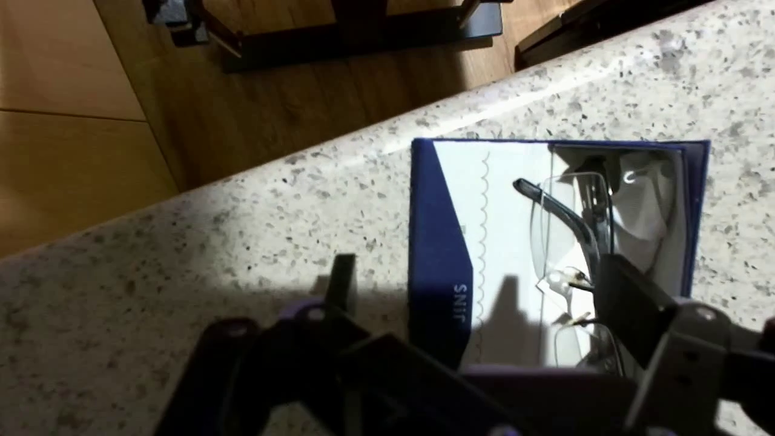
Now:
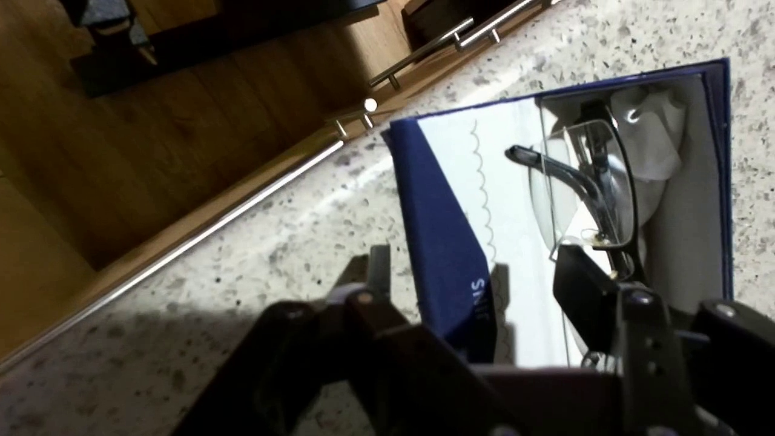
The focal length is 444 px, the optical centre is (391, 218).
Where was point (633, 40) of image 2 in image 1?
[585, 116]
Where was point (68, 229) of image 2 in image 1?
[180, 177]
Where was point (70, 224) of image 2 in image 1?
[183, 173]
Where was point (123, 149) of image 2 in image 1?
[239, 121]
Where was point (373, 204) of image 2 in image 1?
[307, 201]
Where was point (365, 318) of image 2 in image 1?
on the gripper
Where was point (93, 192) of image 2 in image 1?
[207, 151]
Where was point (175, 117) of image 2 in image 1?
[288, 103]
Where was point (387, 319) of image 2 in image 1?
on the gripper
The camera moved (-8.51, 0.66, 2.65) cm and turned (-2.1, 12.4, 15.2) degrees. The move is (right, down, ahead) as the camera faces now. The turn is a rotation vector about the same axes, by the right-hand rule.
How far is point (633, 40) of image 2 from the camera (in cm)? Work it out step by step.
In image 1: (585, 116)
Lens distortion: small
Corrected for the turn = (585, 116) rotated by (2.1, -12.4, -15.2) degrees = (448, 73)
Shift in x = 448 - 633 = -185 px
Pixels from centre = 448 - 391 = 57 px
Depth = (focal length × move right - pixels from centre × move ahead) / shift = (444 × (-8.51) - 57 × 2.65) / (-185) = (-3778.44 - 151.05) / (-185) = -3929.49 / (-185) = 21.2 cm
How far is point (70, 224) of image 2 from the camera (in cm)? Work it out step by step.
In image 1: (183, 173)
Lens distortion: small
Corrected for the turn = (183, 173) rotated by (2.1, -12.4, -15.2) degrees = (43, 227)
Shift in x = 43 - 70 = -27 px
Pixels from centre = 43 - 391 = -348 px
Depth = (focal length × move right - pixels from centre × move ahead) / shift = (444 × (-8.51) - (-348) × 2.65) / (-27) = (-3778.44 - (-922.2)) / (-27) = -2856.24 / (-27) = 105.8 cm
